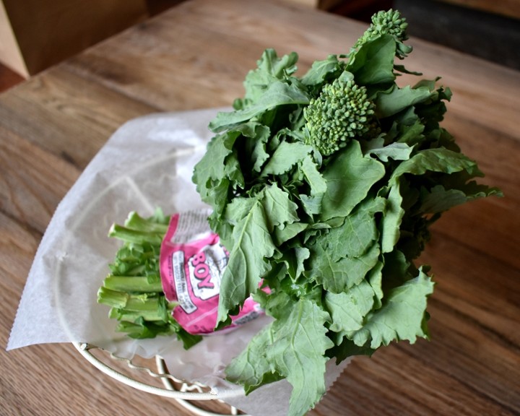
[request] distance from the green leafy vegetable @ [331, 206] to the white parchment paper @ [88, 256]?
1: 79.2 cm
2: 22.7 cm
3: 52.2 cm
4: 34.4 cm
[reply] 2: 22.7 cm
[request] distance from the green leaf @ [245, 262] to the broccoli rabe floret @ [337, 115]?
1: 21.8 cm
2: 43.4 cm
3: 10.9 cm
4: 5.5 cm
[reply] 3: 10.9 cm
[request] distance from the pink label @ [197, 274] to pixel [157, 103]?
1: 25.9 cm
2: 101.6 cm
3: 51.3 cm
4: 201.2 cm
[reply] 1: 25.9 cm
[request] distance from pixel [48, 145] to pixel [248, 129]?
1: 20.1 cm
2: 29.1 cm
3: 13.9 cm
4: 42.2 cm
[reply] 2: 29.1 cm
